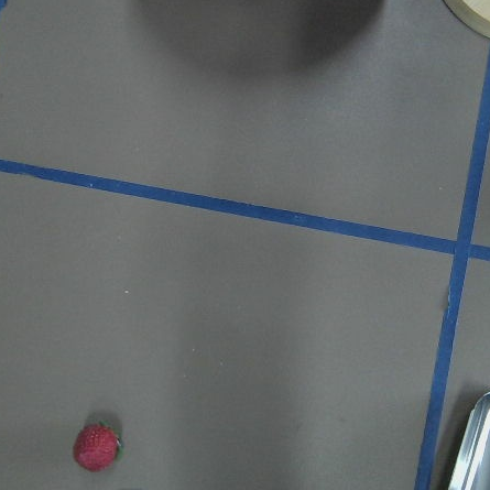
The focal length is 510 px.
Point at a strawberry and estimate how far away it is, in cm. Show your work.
Pixel: (96, 448)
Edges: (80, 432), (112, 463)
Apparent size = sqrt((112 - 80)^2 + (463 - 432)^2) = 45 px
Real size: about 3.2 cm
Distance from the camera = focal length * real size / apparent size = 510 * 3.2 / 45 = 36.3 cm
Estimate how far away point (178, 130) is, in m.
0.401
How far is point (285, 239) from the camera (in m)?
0.385
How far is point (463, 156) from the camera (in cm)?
37.7
